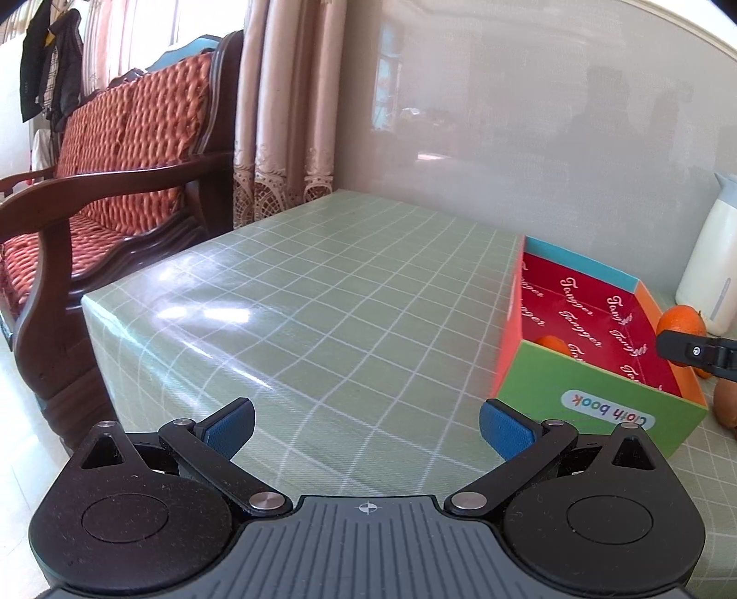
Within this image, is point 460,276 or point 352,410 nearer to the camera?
point 352,410

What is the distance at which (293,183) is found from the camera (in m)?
0.656

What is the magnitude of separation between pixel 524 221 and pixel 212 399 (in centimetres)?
58.2

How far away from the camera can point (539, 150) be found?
501mm

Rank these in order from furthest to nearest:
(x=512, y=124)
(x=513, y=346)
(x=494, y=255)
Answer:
(x=512, y=124), (x=494, y=255), (x=513, y=346)

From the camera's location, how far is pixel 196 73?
588 mm

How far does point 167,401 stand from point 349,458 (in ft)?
0.450

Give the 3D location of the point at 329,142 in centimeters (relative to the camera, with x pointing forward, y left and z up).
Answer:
(62.3, 7.8, 35.1)

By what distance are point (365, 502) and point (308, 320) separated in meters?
0.222

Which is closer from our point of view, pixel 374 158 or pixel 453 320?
pixel 453 320

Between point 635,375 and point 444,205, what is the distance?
1.566 feet

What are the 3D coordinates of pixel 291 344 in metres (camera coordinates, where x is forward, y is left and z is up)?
(0.247, 0.056, -0.019)

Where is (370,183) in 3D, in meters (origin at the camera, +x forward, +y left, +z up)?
(0.683, -0.003, 0.281)

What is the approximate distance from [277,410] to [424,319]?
0.155m

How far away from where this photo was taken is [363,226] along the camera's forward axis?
47.8cm

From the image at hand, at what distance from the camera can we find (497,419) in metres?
0.115

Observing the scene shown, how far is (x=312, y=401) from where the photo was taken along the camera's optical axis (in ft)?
0.662

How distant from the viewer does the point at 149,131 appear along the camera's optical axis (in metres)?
0.694

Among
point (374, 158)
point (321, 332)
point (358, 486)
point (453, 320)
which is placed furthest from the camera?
point (374, 158)

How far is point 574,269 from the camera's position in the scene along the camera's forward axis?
356 millimetres

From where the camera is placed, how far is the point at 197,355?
0.727 feet

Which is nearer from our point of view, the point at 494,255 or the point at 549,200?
the point at 494,255

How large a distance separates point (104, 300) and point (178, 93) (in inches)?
27.08
